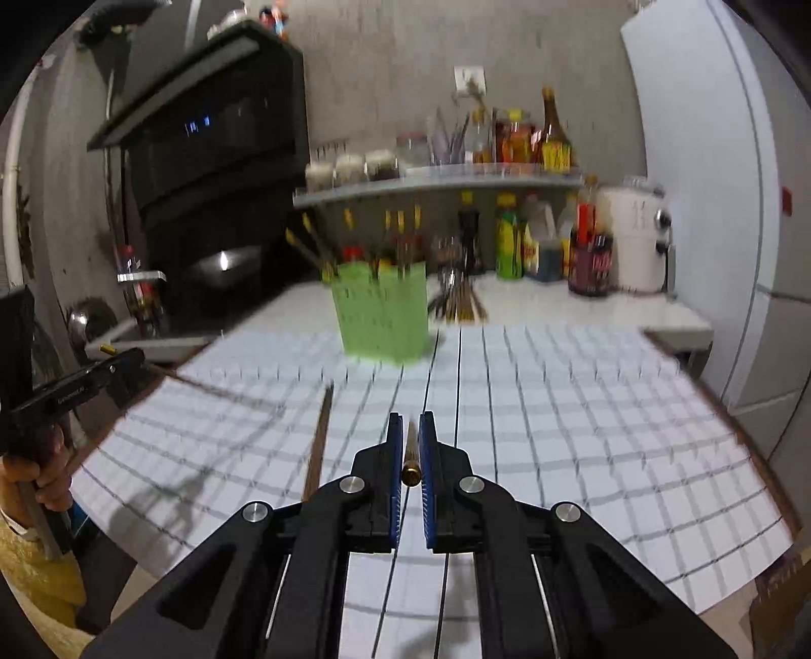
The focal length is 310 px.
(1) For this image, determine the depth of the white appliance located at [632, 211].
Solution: 56.4 cm
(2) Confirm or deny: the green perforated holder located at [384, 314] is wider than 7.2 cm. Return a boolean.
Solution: true
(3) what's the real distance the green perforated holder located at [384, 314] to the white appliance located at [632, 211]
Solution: 65.5 cm
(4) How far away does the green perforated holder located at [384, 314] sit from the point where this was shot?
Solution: 43.8 cm
